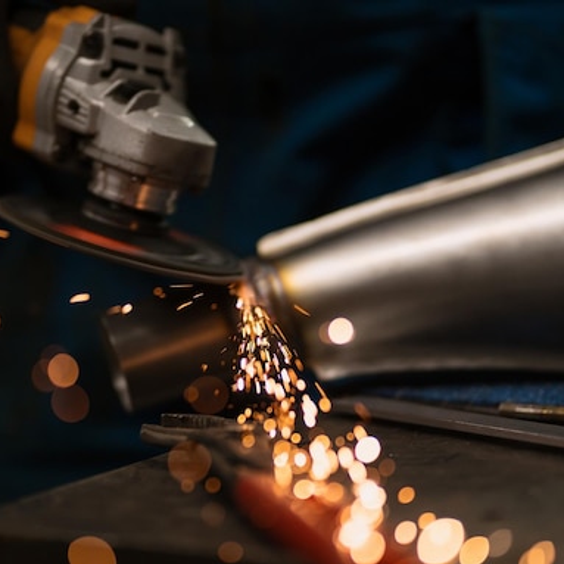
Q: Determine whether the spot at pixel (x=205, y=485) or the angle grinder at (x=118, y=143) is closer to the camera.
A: the spot at pixel (x=205, y=485)
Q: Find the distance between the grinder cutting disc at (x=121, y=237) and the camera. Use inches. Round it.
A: approx. 32 inches
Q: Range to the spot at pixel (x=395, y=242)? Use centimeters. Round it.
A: approx. 88 centimeters
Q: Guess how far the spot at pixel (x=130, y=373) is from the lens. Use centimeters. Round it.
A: approx. 76 centimeters
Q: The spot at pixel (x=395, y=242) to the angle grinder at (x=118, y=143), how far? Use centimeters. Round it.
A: approx. 17 centimeters
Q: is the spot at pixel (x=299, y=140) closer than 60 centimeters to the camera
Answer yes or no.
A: no
